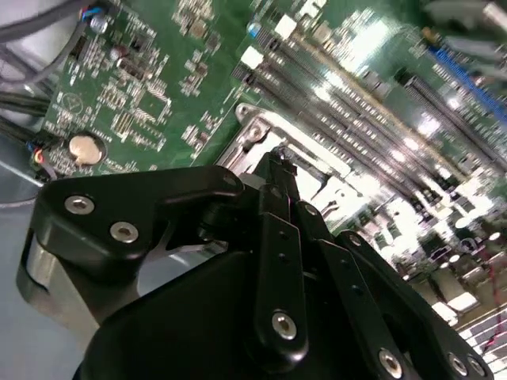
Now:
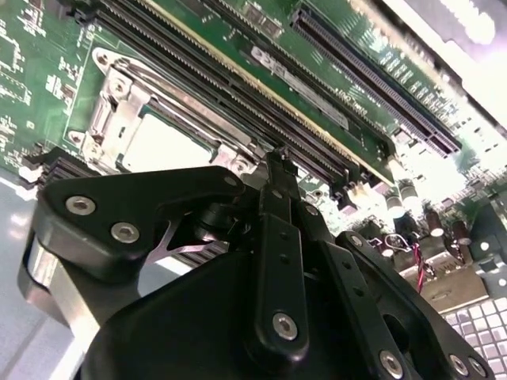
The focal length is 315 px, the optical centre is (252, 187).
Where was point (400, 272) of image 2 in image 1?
[463, 274]
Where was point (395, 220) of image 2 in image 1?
[458, 229]
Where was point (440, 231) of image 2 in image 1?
[497, 234]
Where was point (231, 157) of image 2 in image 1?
[337, 187]
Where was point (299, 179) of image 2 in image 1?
[383, 202]
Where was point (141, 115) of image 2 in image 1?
hidden
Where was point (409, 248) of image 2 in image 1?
[475, 251]
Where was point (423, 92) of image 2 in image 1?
[483, 130]
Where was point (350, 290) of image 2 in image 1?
on the gripper
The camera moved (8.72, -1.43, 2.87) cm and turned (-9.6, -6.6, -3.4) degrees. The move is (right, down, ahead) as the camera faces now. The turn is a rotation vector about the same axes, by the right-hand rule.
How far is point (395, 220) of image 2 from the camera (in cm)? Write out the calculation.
Same point in image 1: (458, 229)
Lens distortion: small
With the camera's turn undone = (458, 229) rotated by (9.6, 6.6, 3.4) degrees = (510, 191)
Parallax in x = 510 - 395 = 115 px
Pixels from centre = 510 - 252 = 258 px
Depth = (focal length * move right - pixels from centre * move ahead) / parallax = (315 * 8.72 - 258 * 2.87) / 115 = (2746.8 - 740.46) / 115 = 2006.34 / 115 = 17.4 cm
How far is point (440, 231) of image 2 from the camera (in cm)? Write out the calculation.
Same point in image 1: (497, 234)
Lens distortion: small
With the camera's turn undone = (497, 234) rotated by (9.6, 6.6, 3.4) degrees = (555, 200)
Parallax in x = 555 - 440 = 115 px
Pixels from centre = 555 - 252 = 303 px
Depth = (focal length * move right - pixels from centre * move ahead) / parallax = (315 * 8.72 - 303 * 2.87) / 115 = (2746.8 - 869.61) / 115 = 1877.19 / 115 = 16.3 cm
